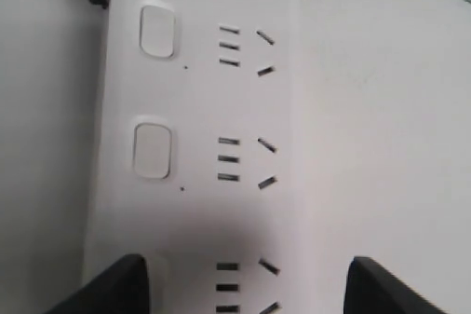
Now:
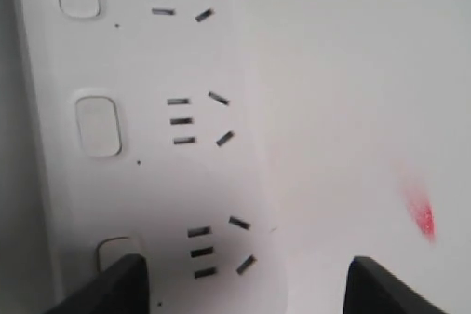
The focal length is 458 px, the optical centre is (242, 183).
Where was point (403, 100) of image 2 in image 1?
out of view
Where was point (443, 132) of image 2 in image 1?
out of view
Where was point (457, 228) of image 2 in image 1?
out of view
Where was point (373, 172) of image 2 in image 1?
out of view
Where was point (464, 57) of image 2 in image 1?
out of view
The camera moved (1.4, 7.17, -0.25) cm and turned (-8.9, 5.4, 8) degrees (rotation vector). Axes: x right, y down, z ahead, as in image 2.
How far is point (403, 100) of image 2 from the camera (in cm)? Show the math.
Same point in image 1: out of view, so can't triangulate
Depth by eye ≈ 22.6 cm
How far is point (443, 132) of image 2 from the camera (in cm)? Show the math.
Same point in image 1: out of view, so can't triangulate
Depth by eye ≈ 23.5 cm
